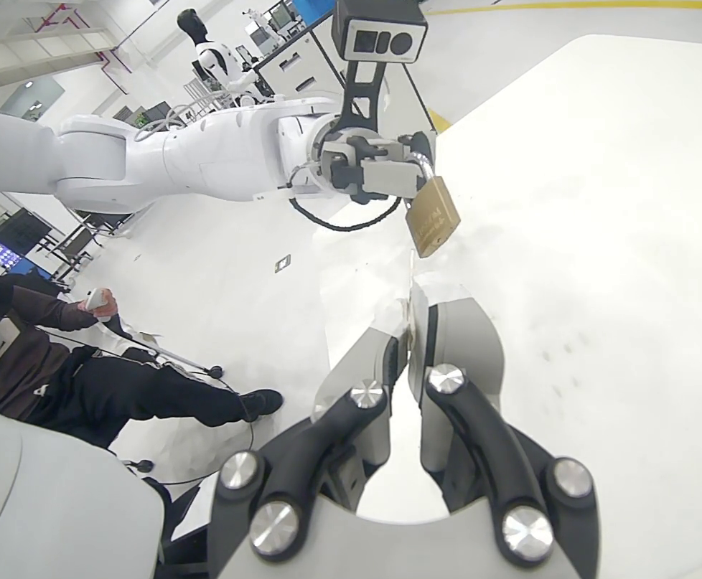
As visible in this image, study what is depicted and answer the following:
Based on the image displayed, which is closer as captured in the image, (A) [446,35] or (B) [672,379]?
(B) [672,379]

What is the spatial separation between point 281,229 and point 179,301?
923mm

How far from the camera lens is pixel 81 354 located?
1111 mm

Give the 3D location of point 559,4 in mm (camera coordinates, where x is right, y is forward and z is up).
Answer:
(1669, 2494, 2309)

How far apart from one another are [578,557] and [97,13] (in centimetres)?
711.9

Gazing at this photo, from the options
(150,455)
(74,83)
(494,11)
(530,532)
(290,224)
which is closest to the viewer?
(530,532)

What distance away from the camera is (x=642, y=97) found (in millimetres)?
352

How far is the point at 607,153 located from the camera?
0.335 m

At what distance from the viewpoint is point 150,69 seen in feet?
17.369

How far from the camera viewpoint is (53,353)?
1070 mm

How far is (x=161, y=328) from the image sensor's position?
2.498 m

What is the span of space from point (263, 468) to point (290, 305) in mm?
1779

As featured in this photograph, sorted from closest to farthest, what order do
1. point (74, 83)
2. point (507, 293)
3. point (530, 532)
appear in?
point (530, 532), point (507, 293), point (74, 83)

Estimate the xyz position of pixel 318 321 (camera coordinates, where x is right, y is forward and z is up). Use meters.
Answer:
(-0.125, 1.614, -0.141)

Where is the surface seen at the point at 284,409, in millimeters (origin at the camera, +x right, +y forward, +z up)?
(-239, 1349, -459)

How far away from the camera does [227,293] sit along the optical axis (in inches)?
91.31

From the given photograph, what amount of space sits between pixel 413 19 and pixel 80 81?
21.803ft

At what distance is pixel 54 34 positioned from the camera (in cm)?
463.0

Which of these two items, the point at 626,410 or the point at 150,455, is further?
the point at 150,455

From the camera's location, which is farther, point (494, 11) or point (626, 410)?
point (494, 11)

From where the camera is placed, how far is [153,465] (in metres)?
1.592

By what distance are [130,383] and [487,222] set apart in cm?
114.8

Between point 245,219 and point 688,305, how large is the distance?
3074 mm
